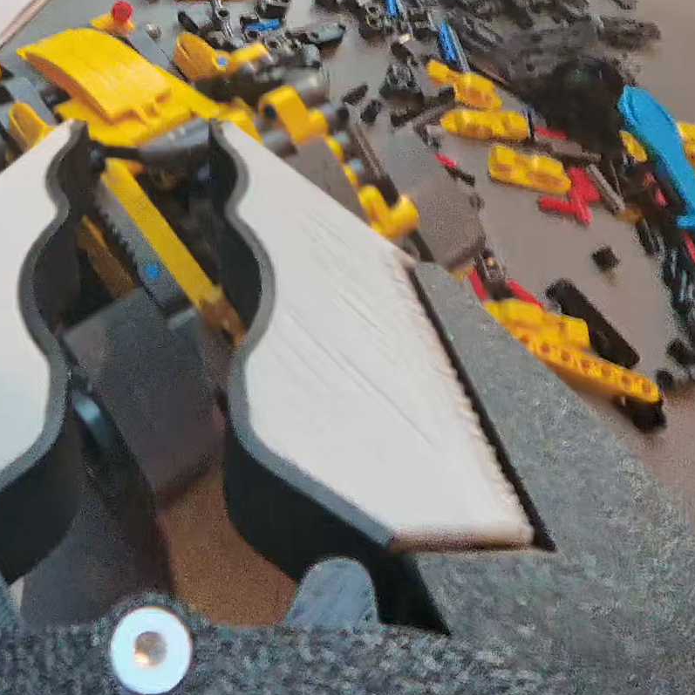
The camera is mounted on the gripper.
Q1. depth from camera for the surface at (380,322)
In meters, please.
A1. 0.092 m

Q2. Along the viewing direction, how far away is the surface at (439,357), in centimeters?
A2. 9.0 cm

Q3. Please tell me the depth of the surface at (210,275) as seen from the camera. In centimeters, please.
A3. 18.9 cm

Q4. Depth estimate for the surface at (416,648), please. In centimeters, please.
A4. 6.1 cm

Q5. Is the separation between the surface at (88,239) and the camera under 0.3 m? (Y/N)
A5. Y

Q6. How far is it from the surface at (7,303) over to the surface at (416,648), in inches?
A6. 2.2 in

